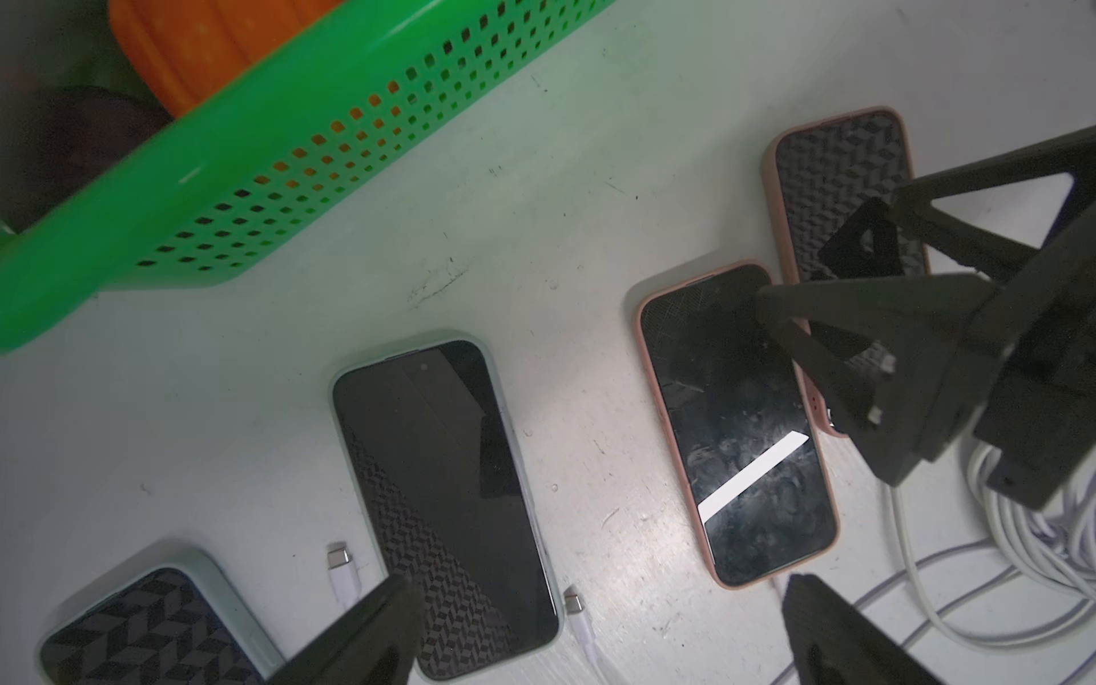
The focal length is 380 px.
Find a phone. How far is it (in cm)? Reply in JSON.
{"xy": [725, 379], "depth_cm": 19.4}
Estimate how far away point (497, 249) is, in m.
0.190
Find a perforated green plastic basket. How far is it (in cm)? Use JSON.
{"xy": [257, 162], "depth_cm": 10.8}
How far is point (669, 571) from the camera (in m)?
0.204
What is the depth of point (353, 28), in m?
0.099
